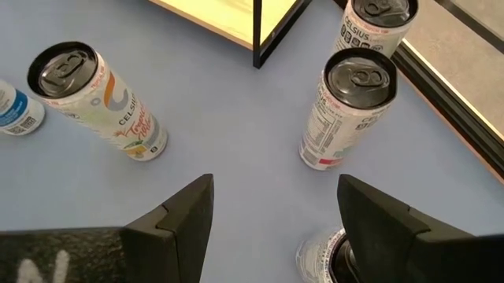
Gripper-view vertical move to the white can @ (376, 20) = Up.
left or right the white can @ (376, 20) = Right.
gripper advance to level with the white can @ (376, 20) = 13 cm.
